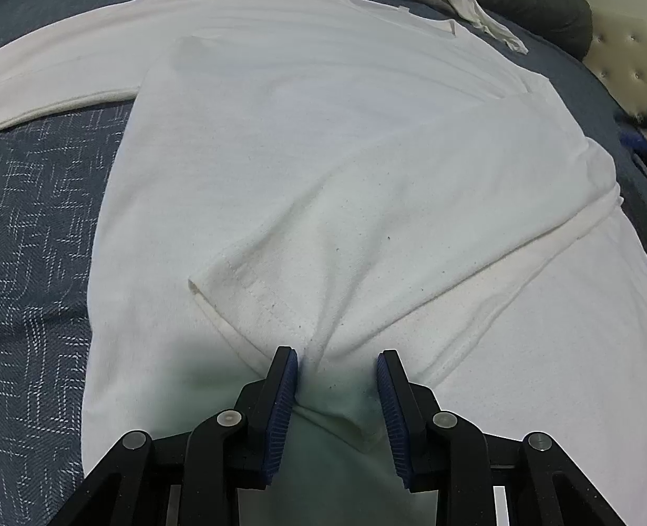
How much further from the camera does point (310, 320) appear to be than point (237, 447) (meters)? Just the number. 0.046
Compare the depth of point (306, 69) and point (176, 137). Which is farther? point (306, 69)
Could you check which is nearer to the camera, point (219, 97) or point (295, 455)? point (295, 455)
